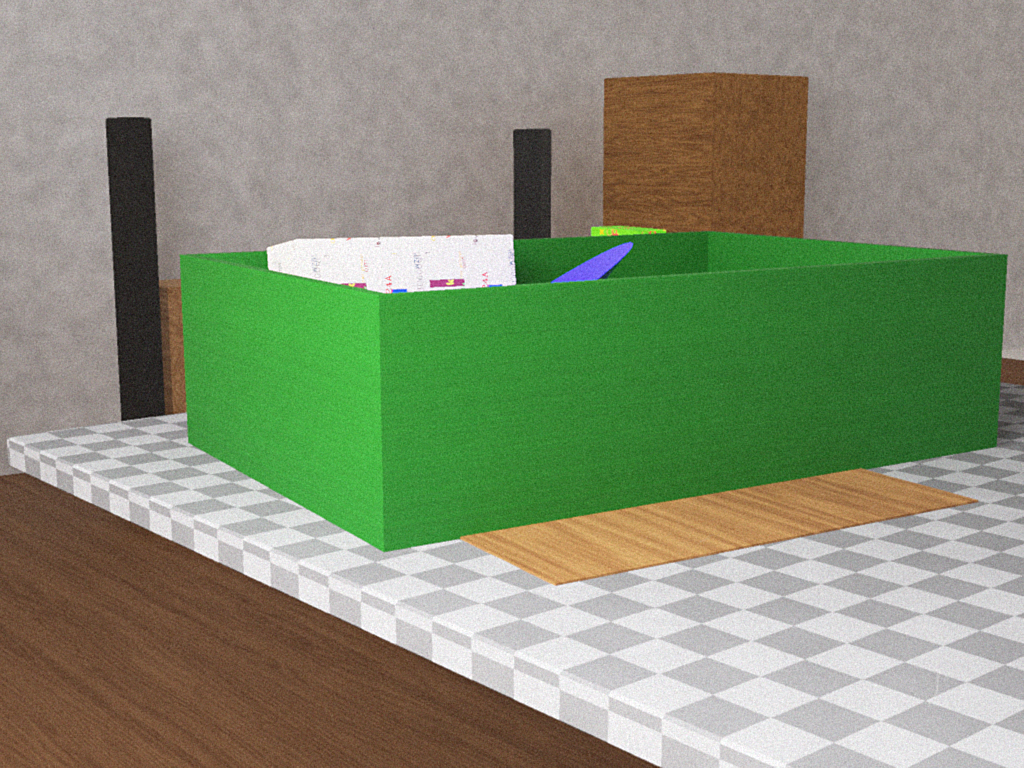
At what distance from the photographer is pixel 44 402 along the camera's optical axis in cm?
386.6

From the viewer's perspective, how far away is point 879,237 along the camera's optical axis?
5.567 metres

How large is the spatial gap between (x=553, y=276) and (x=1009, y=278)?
5.111 metres

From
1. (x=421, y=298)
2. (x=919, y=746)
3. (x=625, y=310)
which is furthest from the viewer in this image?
(x=625, y=310)

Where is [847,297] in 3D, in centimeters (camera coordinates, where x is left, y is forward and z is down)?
(-26.7, 109.4, -6.9)

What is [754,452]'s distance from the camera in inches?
41.98

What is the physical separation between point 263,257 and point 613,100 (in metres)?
3.219

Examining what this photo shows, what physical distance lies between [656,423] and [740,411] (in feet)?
0.263

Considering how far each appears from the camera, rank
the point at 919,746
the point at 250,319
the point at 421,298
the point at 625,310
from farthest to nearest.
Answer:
1. the point at 250,319
2. the point at 625,310
3. the point at 421,298
4. the point at 919,746

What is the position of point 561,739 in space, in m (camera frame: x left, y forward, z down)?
(-0.076, 2.119, 0.547)

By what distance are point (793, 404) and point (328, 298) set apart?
379 mm

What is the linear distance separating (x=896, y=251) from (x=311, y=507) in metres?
0.611

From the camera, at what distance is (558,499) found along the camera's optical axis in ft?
3.200

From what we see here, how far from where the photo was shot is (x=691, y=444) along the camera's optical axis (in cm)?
103.2

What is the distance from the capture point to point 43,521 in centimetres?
336.0

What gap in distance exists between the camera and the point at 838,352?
3.602 ft

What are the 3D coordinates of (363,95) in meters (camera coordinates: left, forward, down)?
(0.459, 4.256, -0.892)

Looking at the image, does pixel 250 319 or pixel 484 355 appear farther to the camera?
pixel 250 319

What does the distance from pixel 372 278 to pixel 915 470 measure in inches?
19.11

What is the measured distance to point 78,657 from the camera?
2.465 meters

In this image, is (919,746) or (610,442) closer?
(919,746)

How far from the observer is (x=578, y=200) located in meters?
4.746

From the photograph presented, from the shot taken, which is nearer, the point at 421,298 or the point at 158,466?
the point at 421,298
